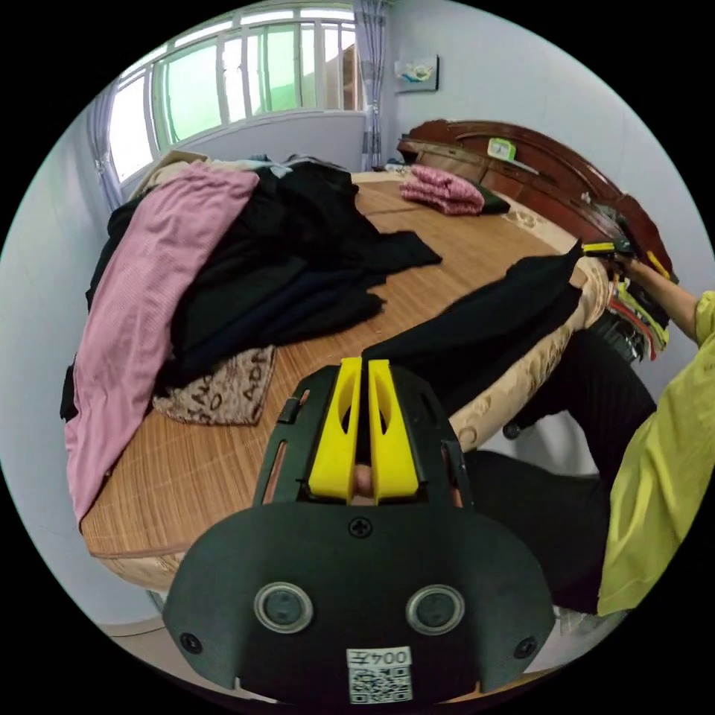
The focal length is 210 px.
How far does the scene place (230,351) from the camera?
1.483ft

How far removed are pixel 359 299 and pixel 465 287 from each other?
1.297 ft

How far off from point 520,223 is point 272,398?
201.0 cm

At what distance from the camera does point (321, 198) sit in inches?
18.71

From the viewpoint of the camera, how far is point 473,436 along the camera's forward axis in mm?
399

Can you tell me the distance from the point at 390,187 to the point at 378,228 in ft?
3.459

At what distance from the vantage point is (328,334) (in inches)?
20.86

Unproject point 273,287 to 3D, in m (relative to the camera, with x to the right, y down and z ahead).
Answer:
(-0.213, -0.190, 0.470)

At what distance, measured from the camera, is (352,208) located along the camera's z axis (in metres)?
0.625

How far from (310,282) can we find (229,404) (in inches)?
13.93

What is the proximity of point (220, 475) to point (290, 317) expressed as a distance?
386 millimetres

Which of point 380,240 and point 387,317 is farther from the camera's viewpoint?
point 380,240

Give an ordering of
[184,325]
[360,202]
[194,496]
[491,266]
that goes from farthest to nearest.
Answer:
[360,202] > [491,266] > [184,325] > [194,496]

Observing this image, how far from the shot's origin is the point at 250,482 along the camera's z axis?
33.1 centimetres

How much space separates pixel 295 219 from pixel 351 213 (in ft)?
0.788

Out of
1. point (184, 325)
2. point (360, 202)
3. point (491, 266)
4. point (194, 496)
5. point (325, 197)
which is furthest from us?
point (360, 202)

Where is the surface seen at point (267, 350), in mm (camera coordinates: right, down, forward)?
(-227, -35, 480)

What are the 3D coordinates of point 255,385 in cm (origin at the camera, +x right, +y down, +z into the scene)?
(-23.8, 4.6, 44.3)

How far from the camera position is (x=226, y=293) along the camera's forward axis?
426 millimetres

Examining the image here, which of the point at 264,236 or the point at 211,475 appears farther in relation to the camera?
the point at 264,236

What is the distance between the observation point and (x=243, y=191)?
1.214ft

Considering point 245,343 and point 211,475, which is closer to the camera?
point 211,475

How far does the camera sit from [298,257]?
0.530m
